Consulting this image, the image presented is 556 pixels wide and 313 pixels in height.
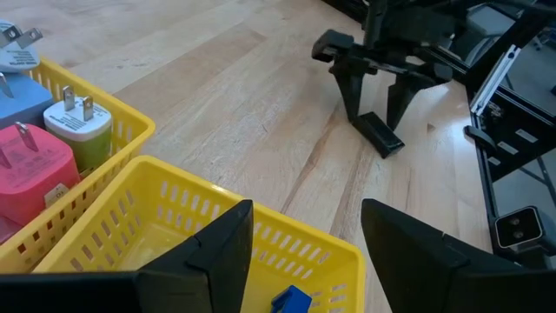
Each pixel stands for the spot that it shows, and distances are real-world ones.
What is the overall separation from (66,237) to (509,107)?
2.548 feet

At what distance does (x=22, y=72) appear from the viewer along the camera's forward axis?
170mm

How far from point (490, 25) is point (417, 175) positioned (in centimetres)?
67.4

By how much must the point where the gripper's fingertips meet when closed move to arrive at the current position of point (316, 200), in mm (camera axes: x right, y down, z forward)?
(24, 20, 159)

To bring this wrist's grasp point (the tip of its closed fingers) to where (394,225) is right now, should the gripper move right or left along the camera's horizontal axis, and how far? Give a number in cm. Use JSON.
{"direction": "right", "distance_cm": 2.3}

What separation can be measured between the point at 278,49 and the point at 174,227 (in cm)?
31.2

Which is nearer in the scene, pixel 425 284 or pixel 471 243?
pixel 425 284

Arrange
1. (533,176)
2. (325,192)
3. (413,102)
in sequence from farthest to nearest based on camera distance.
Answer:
(533,176) > (413,102) > (325,192)

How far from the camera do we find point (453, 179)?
375mm

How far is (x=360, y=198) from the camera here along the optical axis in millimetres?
291

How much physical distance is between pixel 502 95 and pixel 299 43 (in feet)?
1.567

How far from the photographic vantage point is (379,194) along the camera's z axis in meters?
0.305

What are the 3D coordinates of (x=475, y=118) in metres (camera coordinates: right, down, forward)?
(0.369, -0.077, 0.526)

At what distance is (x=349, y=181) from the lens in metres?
0.301

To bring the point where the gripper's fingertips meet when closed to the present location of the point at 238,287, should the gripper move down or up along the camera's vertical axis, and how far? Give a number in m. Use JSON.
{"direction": "down", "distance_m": 0.019}

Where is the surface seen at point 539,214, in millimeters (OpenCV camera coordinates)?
(268, 57, 289)

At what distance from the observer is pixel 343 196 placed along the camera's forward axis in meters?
0.284

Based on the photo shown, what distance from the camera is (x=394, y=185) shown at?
0.322m

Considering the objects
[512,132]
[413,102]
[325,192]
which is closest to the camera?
[325,192]

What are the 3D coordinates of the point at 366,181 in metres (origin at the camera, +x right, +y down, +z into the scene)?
(0.095, 0.024, 0.310)

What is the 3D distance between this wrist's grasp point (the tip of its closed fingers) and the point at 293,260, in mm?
98

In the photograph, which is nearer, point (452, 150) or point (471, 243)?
point (471, 243)

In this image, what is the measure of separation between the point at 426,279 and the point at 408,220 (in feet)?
0.067

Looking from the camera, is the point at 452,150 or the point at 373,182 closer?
the point at 373,182

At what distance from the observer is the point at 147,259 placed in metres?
0.185

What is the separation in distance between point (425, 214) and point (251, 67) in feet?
0.898

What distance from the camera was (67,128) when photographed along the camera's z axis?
165 millimetres
